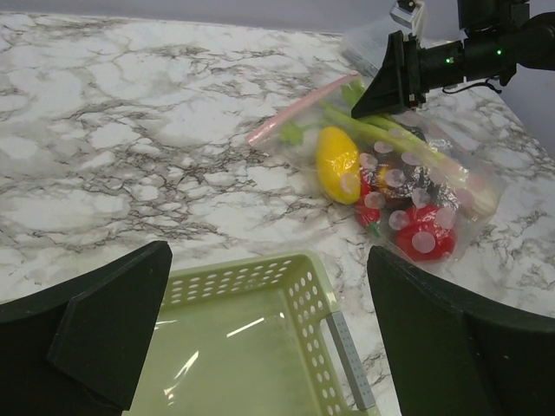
In the real scene, pixel (276, 156) and pixel (160, 66) are separated by 233mm, point to point.
Going straight from pixel (319, 230) to pixel (71, 269) covers 286mm.
Between pixel (319, 230) and pixel (317, 356), the one lying at greater depth is pixel (319, 230).
The picture puts pixel (43, 299) at a depth of 84mm.
